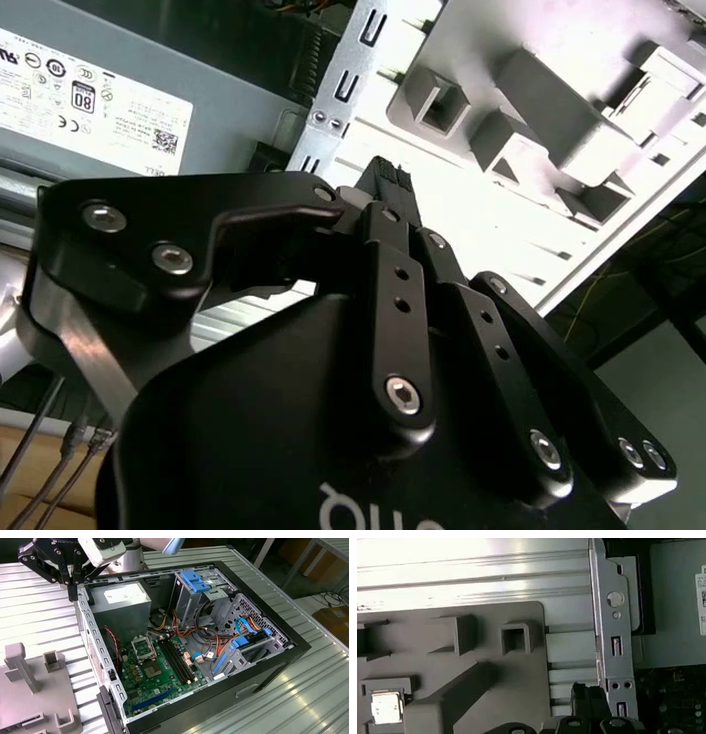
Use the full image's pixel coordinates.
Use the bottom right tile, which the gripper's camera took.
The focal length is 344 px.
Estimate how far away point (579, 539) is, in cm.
36.7
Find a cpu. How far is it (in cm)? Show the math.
Position in the image: (386, 707)
Edges: (387, 691), (387, 724)
Apparent size = 724 − 691 = 33 px
Real size ≈ 3.5 cm
Distance = focal length × real size ÷ apparent size = 344 × 3.5 ÷ 33 = 36.5 cm
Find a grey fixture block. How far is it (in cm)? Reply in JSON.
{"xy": [524, 680], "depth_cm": 36.7}
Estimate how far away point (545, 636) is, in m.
0.368
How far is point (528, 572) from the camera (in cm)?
37.0
